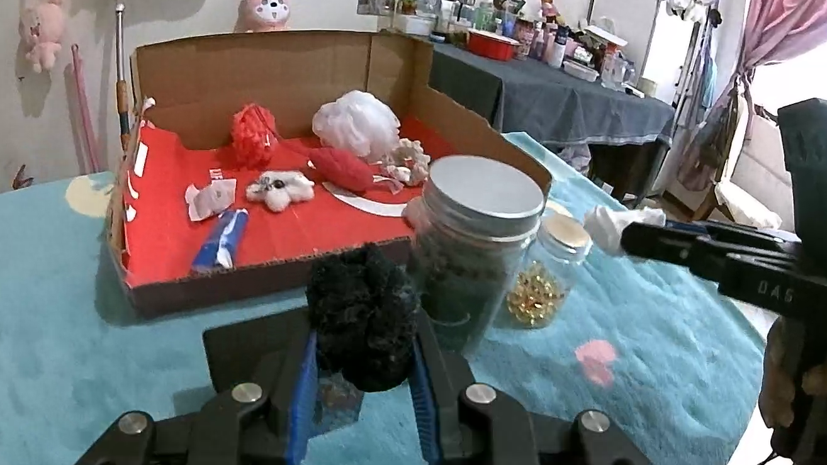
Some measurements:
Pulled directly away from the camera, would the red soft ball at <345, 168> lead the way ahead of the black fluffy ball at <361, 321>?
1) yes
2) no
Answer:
1)
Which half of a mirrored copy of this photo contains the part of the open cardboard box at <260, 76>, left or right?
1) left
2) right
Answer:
2)
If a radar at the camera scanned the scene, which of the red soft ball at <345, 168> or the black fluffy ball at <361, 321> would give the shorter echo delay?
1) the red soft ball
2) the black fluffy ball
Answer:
2)
